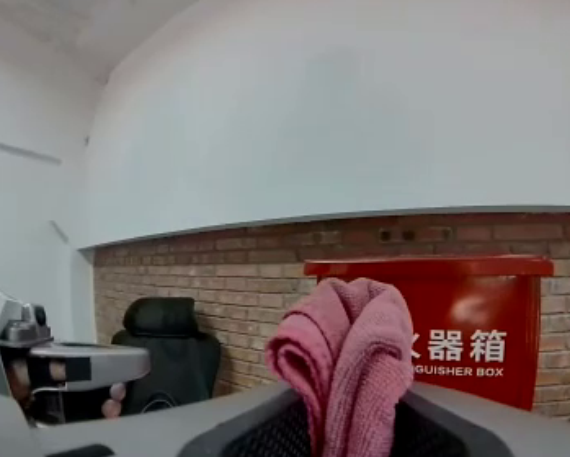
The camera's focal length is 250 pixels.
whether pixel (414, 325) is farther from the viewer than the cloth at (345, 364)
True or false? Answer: True
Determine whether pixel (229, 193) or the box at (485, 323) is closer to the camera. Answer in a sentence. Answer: Measured from the camera, the closer of pixel (229, 193) and the box at (485, 323) is the box at (485, 323).
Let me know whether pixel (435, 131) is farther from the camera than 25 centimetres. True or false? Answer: True
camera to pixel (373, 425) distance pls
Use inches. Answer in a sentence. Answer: The estimated depth of pixel (373, 425) from the camera is 2.6 inches.
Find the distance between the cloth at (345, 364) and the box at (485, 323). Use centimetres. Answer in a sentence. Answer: As the crow flies, the cloth at (345, 364) to the box at (485, 323) is 29.0 centimetres.
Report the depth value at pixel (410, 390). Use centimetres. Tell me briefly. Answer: The camera is separated from pixel (410, 390) by 7.2 centimetres.
